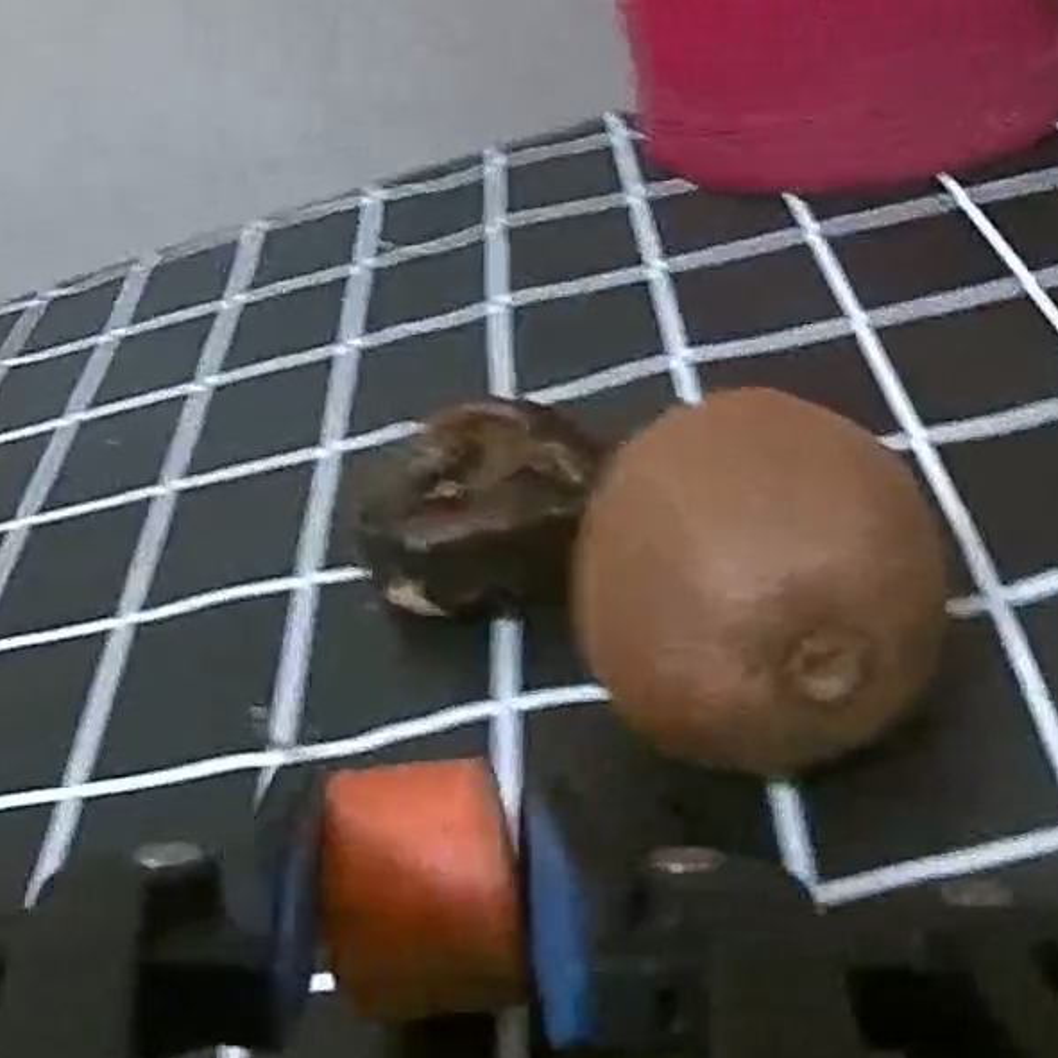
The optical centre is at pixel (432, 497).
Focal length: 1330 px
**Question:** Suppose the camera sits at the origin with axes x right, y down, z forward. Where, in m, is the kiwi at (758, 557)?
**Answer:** (0.040, 0.009, 0.159)

